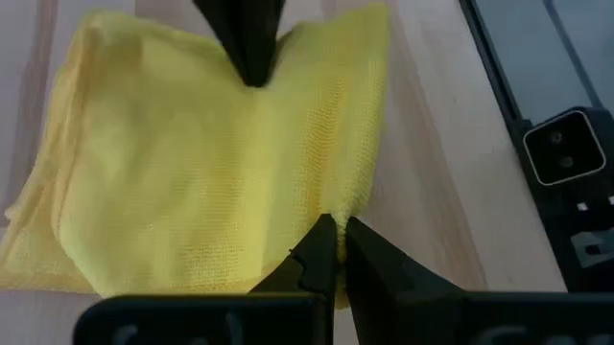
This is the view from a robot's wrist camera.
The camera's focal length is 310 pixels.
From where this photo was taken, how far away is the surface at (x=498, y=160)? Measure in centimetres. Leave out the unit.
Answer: 23.6
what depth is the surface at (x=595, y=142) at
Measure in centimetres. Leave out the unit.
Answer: 19.4
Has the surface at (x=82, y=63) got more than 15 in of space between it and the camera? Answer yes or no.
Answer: No
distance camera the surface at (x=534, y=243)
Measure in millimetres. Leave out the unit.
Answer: 219
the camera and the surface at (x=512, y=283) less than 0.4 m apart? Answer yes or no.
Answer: Yes
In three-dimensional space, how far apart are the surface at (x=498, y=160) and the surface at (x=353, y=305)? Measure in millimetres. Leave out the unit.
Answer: 207
